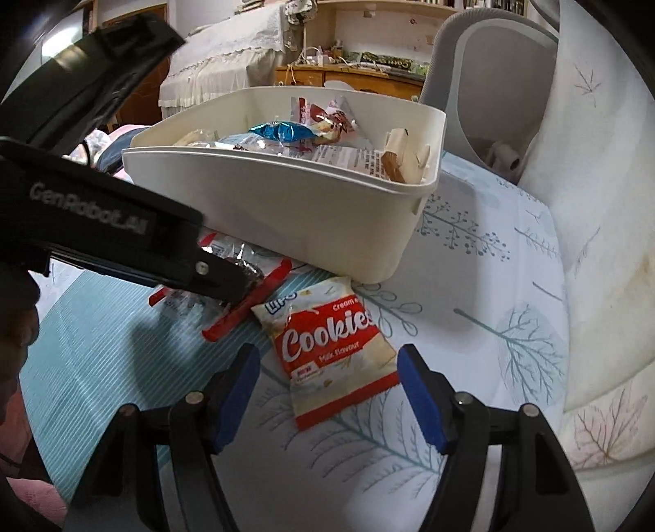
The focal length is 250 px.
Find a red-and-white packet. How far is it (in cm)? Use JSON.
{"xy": [337, 359], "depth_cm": 13.2}
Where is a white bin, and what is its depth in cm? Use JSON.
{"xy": [346, 222], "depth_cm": 13.0}
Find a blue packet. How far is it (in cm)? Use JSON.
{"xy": [285, 131], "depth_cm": 22.7}
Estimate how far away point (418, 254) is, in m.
0.199
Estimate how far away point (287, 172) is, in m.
0.118
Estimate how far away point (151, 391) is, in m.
0.120
